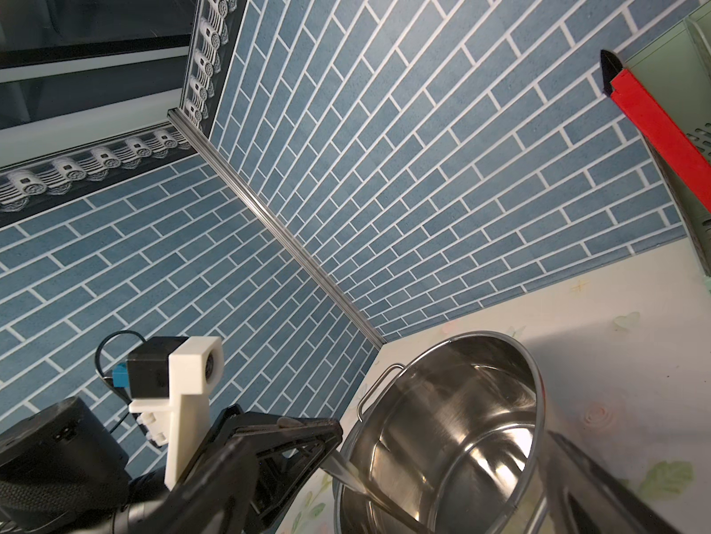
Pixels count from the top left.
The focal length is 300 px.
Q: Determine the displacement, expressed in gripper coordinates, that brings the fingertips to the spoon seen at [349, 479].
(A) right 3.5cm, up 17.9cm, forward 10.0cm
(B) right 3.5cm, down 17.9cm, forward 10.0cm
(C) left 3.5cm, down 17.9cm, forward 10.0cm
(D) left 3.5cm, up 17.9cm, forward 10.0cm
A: (C)
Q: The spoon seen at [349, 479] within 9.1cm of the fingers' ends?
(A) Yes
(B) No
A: (B)
